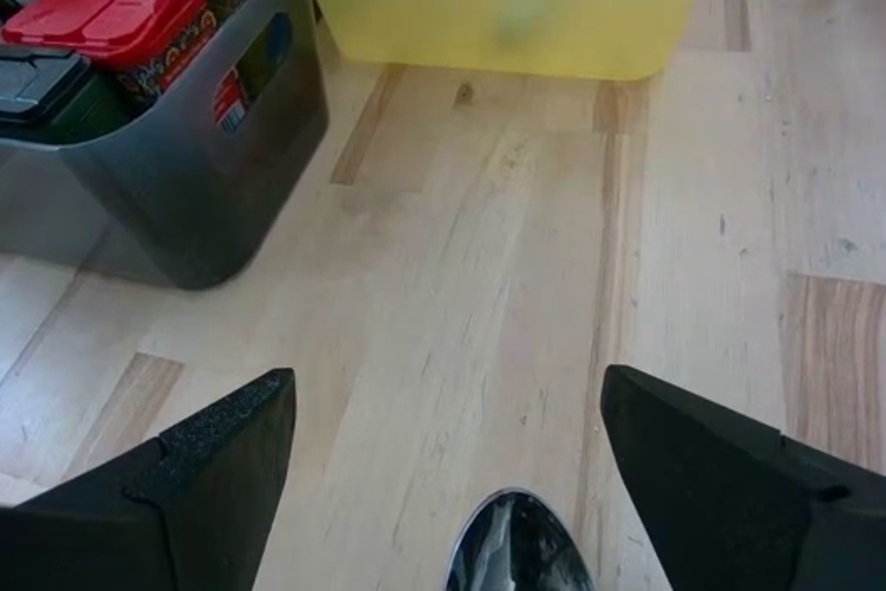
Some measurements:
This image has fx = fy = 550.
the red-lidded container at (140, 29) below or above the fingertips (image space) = above
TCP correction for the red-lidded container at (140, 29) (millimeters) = left 93, up 76
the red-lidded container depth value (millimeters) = 171
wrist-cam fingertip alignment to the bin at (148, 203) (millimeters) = left 94, up 23
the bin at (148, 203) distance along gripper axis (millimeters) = 82
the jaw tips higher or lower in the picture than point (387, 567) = higher
